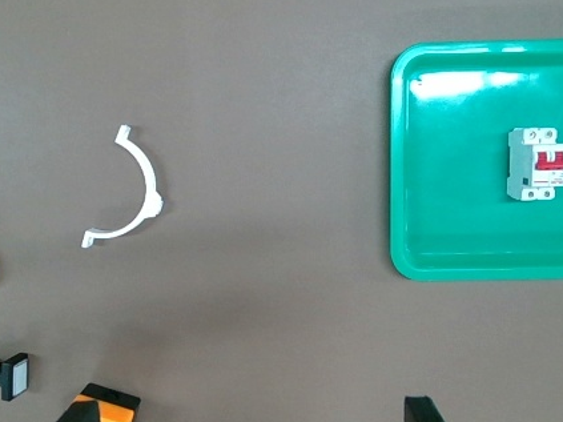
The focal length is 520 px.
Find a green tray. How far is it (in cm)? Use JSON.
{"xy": [525, 261], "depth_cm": 59.5}
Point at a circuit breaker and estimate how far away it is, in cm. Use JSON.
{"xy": [537, 163], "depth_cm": 52.9}
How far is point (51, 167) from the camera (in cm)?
61.0
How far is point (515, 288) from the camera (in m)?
0.616
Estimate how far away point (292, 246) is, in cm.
61.7
